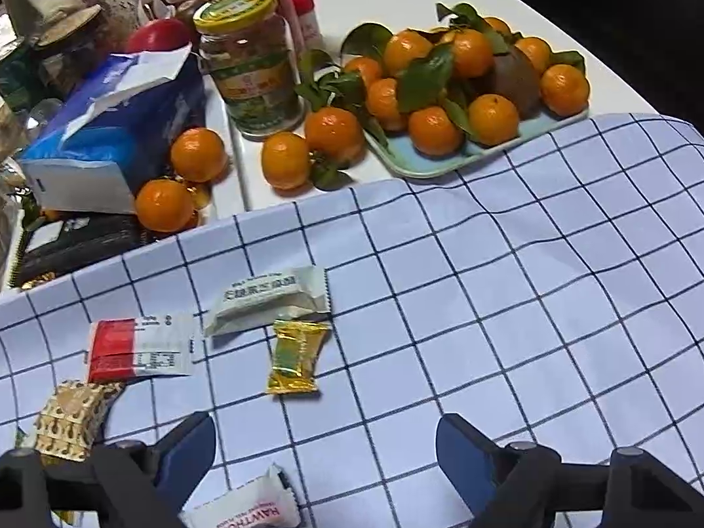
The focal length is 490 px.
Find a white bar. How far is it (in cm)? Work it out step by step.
Pixel: (267, 302)
Opposite edges: (208, 312), (326, 286)
Size in pixels = sqrt((326 - 208)^2 + (312 - 286)^2) = 121 px
True size: about 7.4 cm
Depth = focal length * true size / size in pixels = 490 * 7.4 / 121 = 30.0 cm
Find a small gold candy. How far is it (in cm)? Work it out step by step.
Pixel: (296, 357)
Opposite edges: (271, 353), (318, 358)
Size in pixels = sqrt((318 - 271)^2 + (358 - 353)^2) = 47 px
True size: about 2.7 cm
Depth = focal length * true size / size in pixels = 490 * 2.7 / 47 = 28.1 cm
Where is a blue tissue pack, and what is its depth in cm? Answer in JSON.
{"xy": [116, 134], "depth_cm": 31.5}
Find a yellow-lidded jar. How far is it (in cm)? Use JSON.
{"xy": [254, 62], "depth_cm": 33.4}
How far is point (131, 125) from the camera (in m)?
0.323
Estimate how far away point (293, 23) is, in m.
0.394
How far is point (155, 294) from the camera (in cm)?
31.7
